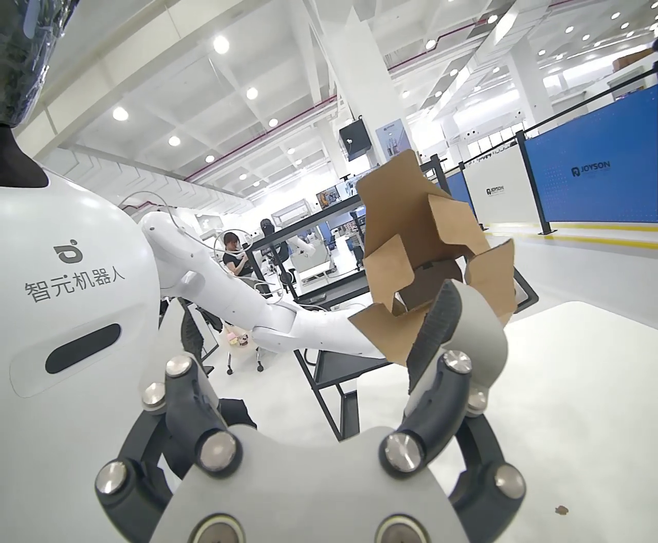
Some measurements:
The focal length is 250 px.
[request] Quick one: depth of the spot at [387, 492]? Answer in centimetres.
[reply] Estimated at 4.9 centimetres.
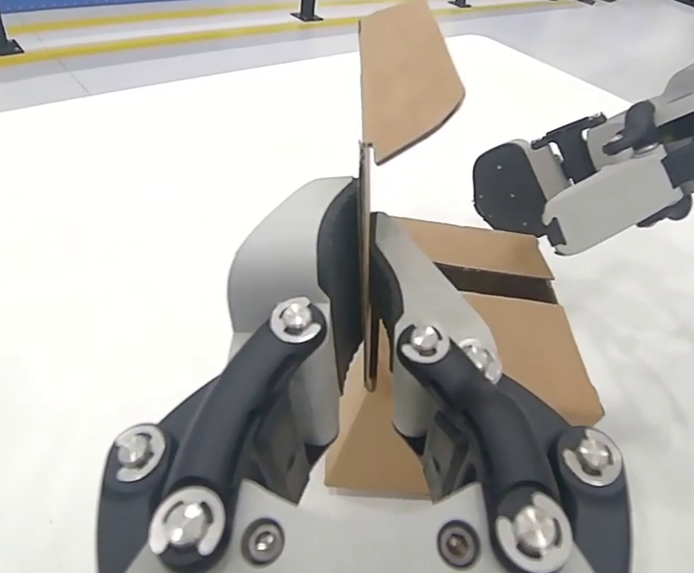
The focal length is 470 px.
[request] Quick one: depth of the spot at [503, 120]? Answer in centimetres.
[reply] Estimated at 49.5 centimetres.
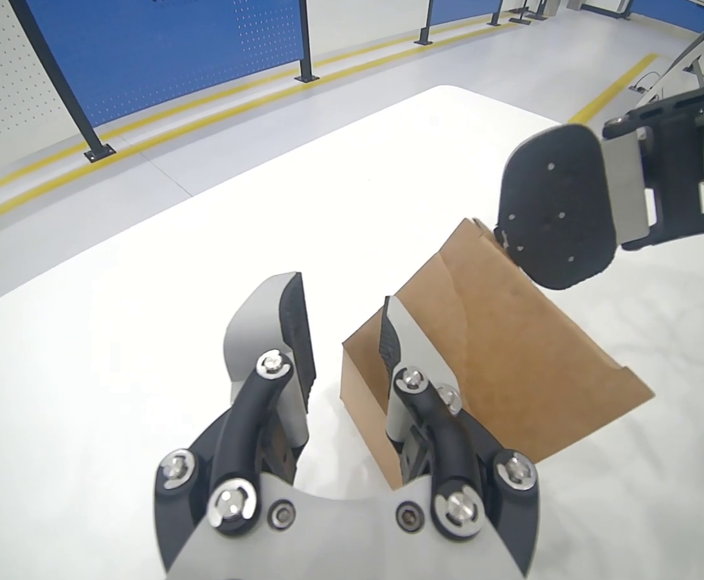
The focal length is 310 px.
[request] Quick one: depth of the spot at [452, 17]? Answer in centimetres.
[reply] Estimated at 298.9 centimetres.
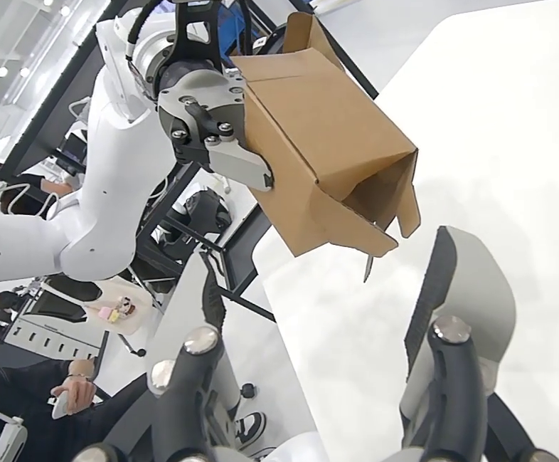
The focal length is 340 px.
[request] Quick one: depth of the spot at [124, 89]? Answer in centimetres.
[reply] Estimated at 33.7 centimetres.
